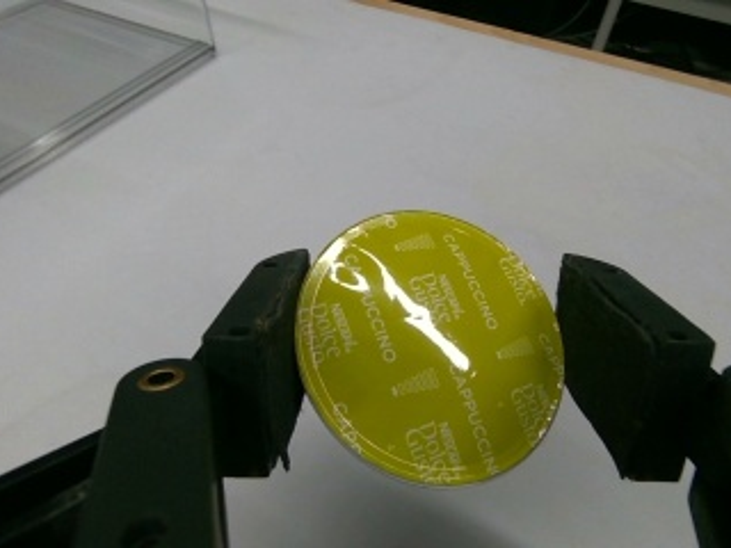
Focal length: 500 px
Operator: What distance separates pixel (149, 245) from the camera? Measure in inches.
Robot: 8.4
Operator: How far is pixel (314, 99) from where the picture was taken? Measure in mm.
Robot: 284
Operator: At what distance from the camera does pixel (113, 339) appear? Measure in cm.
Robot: 18.4
